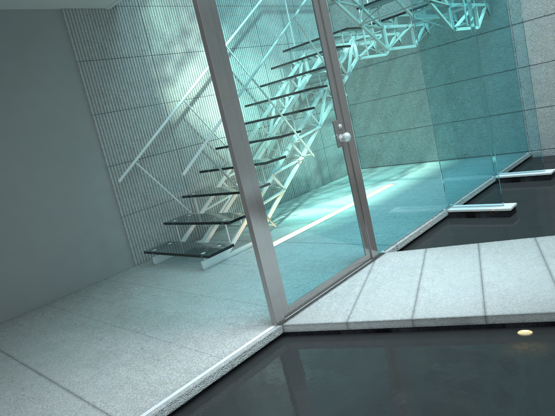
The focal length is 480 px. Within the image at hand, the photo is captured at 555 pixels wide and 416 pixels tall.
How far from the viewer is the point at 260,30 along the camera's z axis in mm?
2173

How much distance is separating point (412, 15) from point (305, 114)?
1.36m

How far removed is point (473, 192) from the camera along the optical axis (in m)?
3.23

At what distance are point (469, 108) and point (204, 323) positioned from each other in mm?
2121

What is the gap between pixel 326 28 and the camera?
8.20 ft

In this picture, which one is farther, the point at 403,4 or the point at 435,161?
the point at 435,161

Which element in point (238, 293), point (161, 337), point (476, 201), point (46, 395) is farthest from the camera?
point (476, 201)

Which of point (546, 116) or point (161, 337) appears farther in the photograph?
point (546, 116)

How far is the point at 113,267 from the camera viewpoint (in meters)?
3.69

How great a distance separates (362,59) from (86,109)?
2113 mm

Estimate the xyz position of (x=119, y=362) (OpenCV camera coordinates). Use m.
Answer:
(-0.70, 0.76, 2.14)

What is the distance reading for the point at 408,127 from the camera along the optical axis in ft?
10.1

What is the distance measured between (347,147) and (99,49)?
2242 millimetres

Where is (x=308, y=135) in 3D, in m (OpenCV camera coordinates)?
(0.15, -0.27, 2.37)

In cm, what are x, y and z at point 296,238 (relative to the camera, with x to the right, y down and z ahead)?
(9, 22, 227)

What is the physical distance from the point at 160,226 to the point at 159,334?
1737mm

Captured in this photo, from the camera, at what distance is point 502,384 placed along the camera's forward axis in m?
1.49

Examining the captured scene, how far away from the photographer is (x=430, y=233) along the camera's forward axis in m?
3.11

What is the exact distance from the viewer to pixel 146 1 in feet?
13.1

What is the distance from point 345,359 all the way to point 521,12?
3.06 metres

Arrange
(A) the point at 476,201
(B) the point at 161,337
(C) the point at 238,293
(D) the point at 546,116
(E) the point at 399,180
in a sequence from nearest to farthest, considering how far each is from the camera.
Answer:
(B) the point at 161,337
(C) the point at 238,293
(E) the point at 399,180
(A) the point at 476,201
(D) the point at 546,116

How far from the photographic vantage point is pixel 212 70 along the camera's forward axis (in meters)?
1.96
